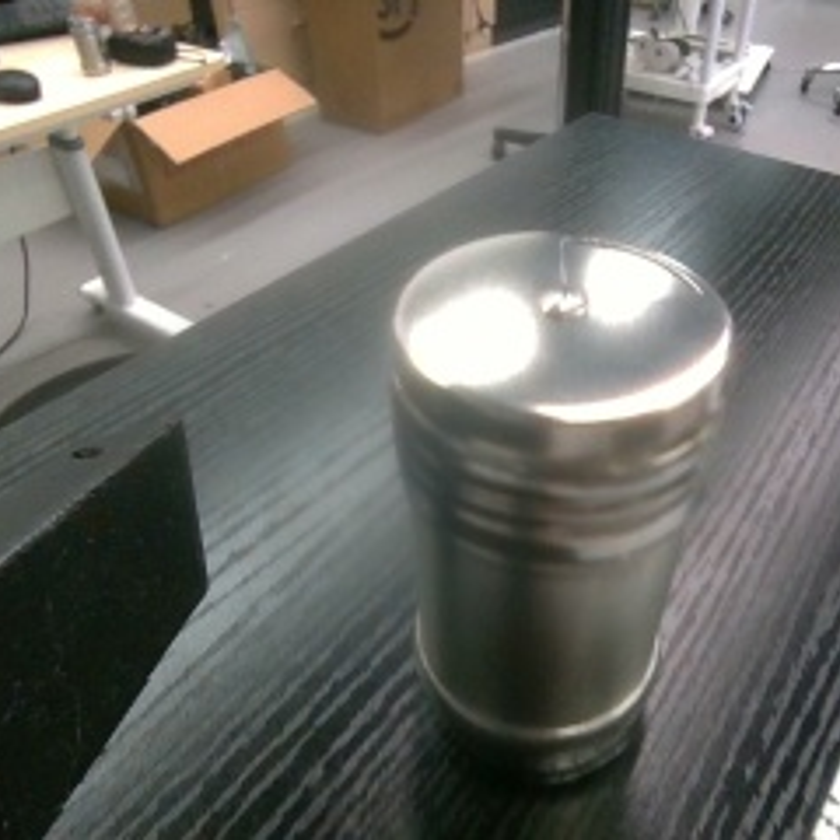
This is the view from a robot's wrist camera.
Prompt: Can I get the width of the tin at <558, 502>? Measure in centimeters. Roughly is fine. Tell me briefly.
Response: In reality, the tin at <558, 502> is 3 cm wide.

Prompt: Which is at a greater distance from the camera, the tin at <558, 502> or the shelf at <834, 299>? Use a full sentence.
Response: Of the tin at <558, 502> and the shelf at <834, 299>, the one farther from the camera is the shelf.

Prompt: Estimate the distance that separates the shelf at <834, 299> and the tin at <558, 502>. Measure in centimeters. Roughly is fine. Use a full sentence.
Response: The shelf at <834, 299> and the tin at <558, 502> sit about 19 cm from each other.

